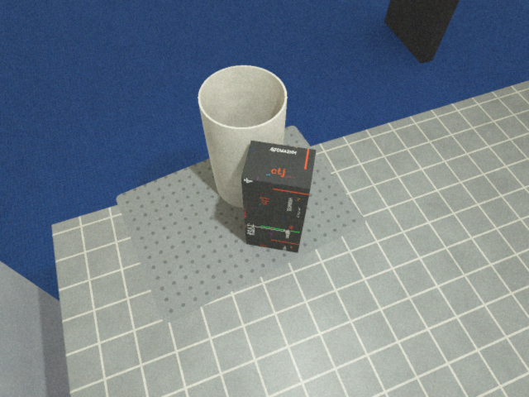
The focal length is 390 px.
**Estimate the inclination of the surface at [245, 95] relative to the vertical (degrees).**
0 deg

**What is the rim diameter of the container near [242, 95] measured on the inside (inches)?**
4.9in

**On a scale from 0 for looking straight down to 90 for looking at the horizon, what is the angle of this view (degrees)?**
31 deg

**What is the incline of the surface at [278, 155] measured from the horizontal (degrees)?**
0 deg

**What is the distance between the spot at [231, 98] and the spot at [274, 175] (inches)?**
8.1in

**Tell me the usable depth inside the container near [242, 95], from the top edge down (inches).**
8.6in

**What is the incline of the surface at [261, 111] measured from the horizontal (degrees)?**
89 deg

